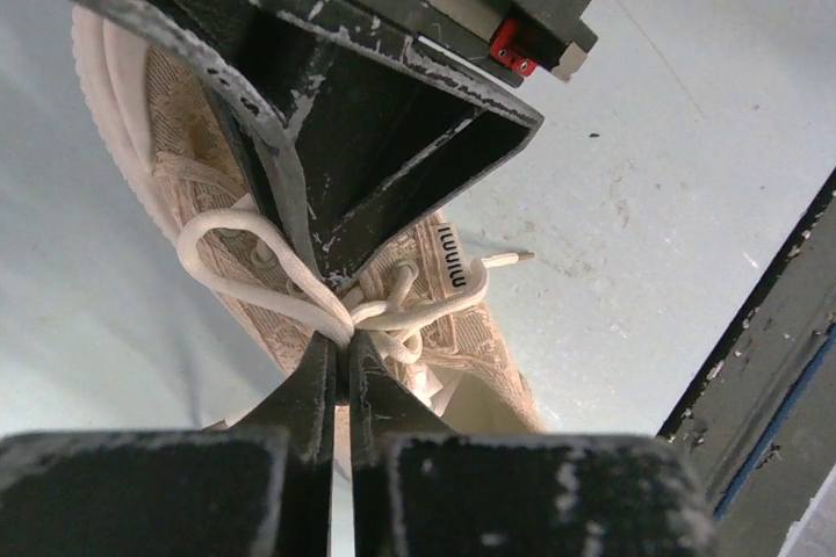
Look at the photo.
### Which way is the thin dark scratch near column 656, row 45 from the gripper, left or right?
right

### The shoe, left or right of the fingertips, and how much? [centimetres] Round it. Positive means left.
-2

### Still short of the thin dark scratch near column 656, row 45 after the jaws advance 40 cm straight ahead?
No

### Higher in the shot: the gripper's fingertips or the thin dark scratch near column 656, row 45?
The thin dark scratch near column 656, row 45

